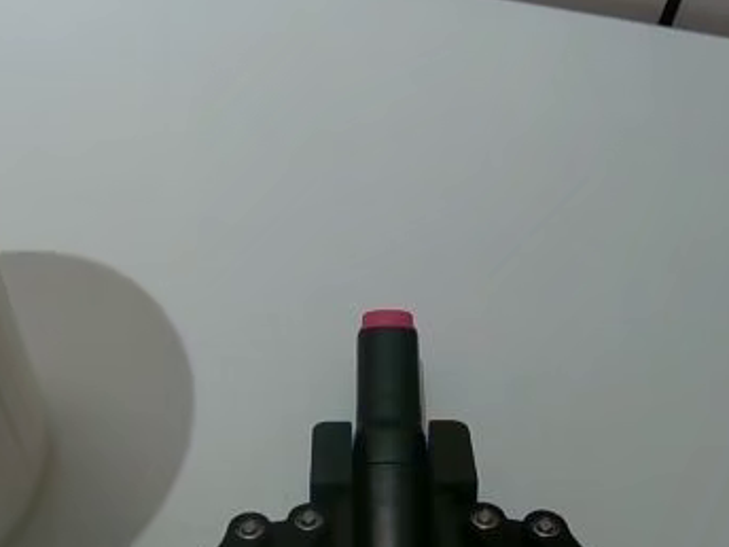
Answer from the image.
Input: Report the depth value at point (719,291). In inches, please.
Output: Roughly 9.0 in
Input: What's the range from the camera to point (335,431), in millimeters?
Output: Roughly 168 mm
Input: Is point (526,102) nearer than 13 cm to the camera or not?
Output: No
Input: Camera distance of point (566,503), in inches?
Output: Roughly 7.6 in
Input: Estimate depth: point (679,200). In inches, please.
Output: Roughly 9.7 in
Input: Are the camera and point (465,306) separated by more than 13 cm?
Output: Yes
